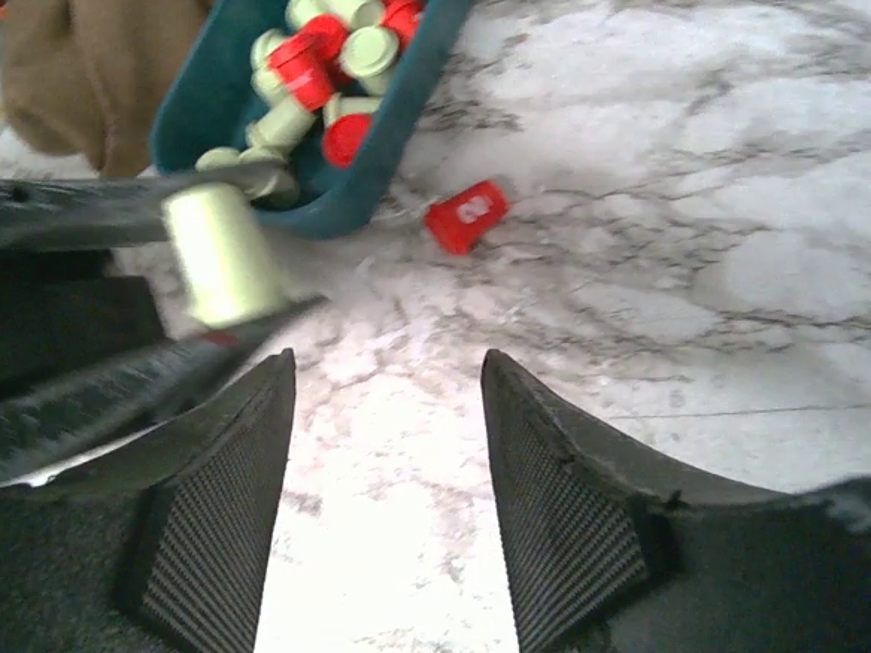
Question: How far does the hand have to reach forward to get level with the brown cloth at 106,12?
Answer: 0.331 m

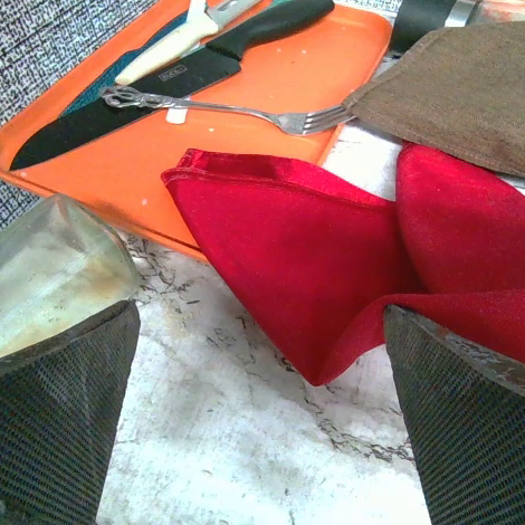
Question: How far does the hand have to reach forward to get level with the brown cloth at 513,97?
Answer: 0.165 m

